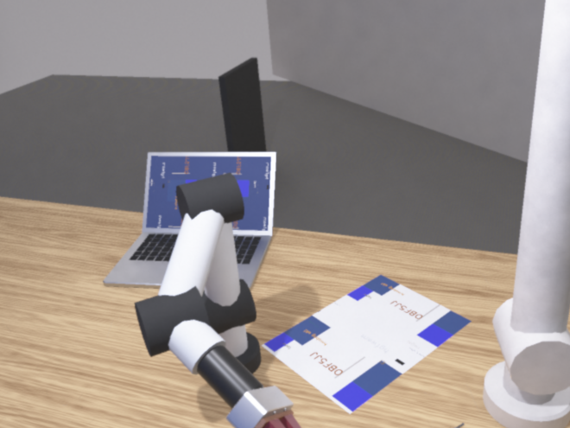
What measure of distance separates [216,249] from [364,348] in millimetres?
316

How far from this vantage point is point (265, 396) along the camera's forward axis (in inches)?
25.76

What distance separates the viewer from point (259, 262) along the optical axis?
3.920ft

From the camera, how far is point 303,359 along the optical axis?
94.3 cm

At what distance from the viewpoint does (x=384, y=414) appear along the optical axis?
82.7 cm

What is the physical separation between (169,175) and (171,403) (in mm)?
612

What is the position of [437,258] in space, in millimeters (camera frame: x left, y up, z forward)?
(-311, -92, 1176)

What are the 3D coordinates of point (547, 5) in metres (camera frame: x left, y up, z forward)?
(-0.263, 0.209, 0.575)

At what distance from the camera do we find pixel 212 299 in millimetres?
861

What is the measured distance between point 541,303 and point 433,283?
40.3 centimetres

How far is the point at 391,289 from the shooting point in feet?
3.593

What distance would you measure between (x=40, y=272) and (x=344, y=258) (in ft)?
2.110

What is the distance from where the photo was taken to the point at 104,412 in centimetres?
87.7

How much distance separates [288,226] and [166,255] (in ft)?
5.544

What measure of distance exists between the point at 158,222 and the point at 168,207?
4.3 cm

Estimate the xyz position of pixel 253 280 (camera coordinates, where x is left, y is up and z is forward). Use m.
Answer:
(0.062, -0.130, 1.141)

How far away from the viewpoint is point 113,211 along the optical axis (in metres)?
1.489

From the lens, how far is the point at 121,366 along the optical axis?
38.03 inches
